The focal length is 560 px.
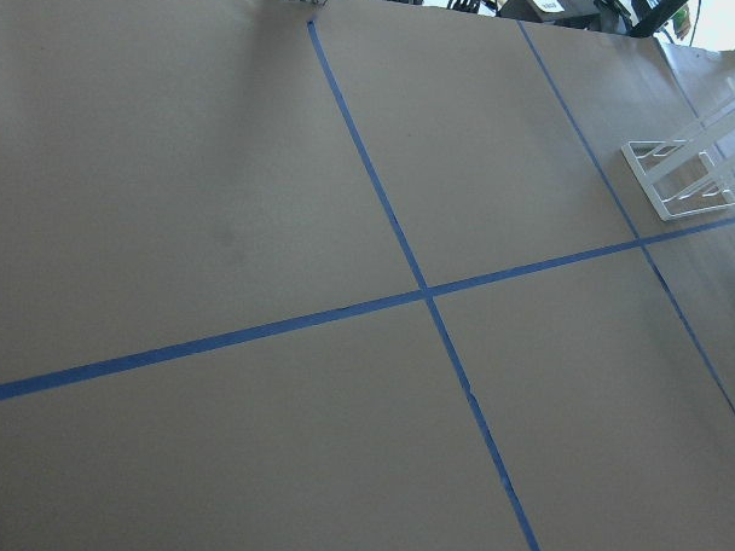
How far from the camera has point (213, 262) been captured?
45.8cm

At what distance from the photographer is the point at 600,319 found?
0.659m

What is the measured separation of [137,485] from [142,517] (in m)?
0.020

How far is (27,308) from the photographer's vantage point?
379 mm

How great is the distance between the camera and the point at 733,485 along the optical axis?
64.3 cm

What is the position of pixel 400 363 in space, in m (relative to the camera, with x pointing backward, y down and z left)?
(-0.502, 0.078, -0.030)

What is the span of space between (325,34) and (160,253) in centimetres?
35.2

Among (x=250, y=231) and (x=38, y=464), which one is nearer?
(x=38, y=464)

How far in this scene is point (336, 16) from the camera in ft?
2.206

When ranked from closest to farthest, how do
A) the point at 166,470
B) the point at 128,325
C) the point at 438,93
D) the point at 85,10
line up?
the point at 166,470, the point at 128,325, the point at 85,10, the point at 438,93

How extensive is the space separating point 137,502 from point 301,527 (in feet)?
0.374

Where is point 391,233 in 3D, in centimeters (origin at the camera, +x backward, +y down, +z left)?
(-56.3, -4.2, -2.4)

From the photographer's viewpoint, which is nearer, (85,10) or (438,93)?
(85,10)

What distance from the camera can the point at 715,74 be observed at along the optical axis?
1.200m

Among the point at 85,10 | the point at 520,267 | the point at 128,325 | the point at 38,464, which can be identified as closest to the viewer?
the point at 38,464

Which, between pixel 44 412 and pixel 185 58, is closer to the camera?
pixel 44 412

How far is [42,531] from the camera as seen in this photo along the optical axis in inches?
13.06

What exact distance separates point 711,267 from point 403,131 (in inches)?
21.01

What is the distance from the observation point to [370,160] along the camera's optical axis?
59.5 cm

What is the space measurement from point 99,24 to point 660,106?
0.909 m

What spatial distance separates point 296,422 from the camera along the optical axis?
433 mm

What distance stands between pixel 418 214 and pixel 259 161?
0.174 m

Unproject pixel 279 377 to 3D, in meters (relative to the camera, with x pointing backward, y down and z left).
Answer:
(-0.443, 0.080, 0.069)
